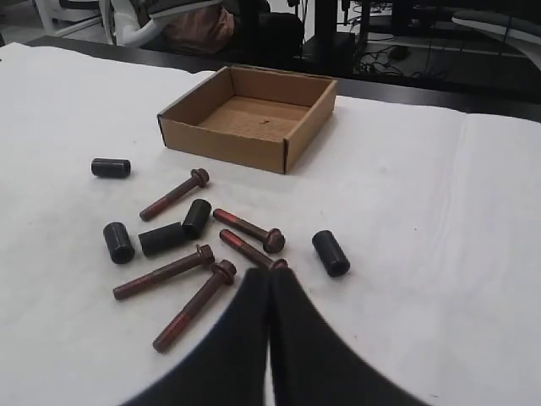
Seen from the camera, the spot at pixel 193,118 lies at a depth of 19.5 inches.
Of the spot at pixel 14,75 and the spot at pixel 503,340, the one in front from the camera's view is the spot at pixel 503,340.
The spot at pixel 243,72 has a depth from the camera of 21.5 inches.
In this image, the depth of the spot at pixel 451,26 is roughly 103.8 inches.
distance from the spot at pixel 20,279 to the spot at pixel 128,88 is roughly 14.1 inches
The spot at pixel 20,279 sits 12.5 inches from the camera.
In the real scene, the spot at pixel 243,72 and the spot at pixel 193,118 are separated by 4.1 inches, point to point.
